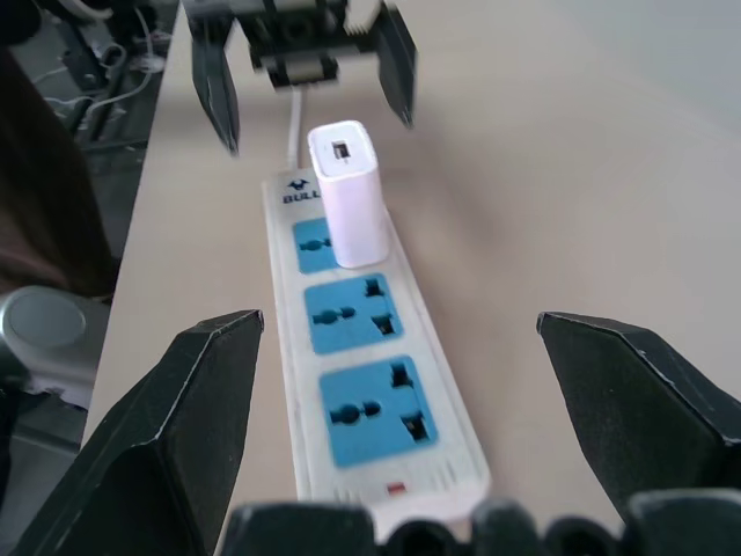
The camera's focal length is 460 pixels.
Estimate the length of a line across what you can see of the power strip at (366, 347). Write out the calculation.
Real span: about 6.0 cm
Opposite edges: (284, 371), (433, 328)
Span in pixels = sqrt((433 - 284)^2 + (371 - 328)^2) = 155 px
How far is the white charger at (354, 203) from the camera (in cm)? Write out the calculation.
Real span: about 6.0 cm
Opposite edges: (335, 122), (369, 264)
Span in pixels = sqrt((369 - 335)^2 + (264 - 122)^2) = 146 px
Depth = focal length * real span / span in pixels = 460 * 6.0 / 146 = 18.9 cm
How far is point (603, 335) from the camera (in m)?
0.079
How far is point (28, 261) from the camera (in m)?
0.966
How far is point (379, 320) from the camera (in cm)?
18.4
